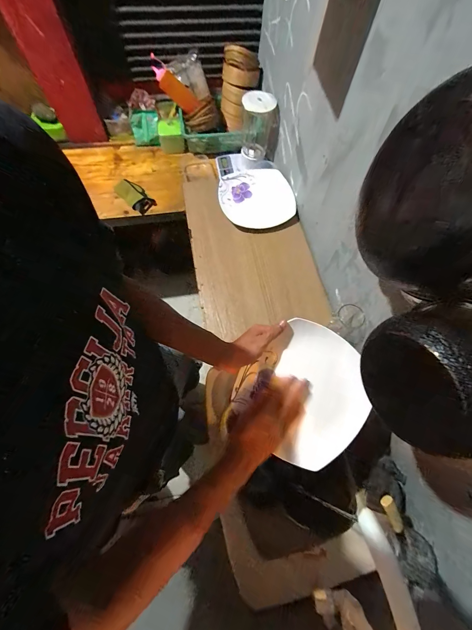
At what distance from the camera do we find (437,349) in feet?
0.89

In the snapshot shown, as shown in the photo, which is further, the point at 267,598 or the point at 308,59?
the point at 308,59

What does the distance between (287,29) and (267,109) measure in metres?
0.20

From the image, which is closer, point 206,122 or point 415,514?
point 415,514

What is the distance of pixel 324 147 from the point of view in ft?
2.33

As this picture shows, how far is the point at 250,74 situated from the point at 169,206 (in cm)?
57.6

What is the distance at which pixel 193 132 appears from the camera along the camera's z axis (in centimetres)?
111.7

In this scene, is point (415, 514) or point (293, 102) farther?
point (293, 102)

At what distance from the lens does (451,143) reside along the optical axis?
293mm

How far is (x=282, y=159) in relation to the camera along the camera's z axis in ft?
3.45

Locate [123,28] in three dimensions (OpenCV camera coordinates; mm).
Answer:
(-407, -1037, 993)

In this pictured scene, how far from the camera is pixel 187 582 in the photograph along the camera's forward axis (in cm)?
70.0

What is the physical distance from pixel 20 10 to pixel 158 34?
430 millimetres

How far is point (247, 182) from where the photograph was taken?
1021 mm

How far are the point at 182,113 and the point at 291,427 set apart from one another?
4.122 ft

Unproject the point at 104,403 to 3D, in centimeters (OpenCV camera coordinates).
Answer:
(-13.6, 9.1, 28.6)

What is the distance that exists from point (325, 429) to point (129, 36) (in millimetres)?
1456

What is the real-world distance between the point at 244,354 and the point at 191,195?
75.1 centimetres

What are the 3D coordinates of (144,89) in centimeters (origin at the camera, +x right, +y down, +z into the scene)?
(-37.8, -93.5, 113.5)

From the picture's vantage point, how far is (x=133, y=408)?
1.107ft

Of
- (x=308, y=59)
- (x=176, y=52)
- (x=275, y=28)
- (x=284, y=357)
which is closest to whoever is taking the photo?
(x=284, y=357)

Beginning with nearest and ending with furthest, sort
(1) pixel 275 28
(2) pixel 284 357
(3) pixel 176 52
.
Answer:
1. (2) pixel 284 357
2. (1) pixel 275 28
3. (3) pixel 176 52

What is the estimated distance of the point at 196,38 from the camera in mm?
1035
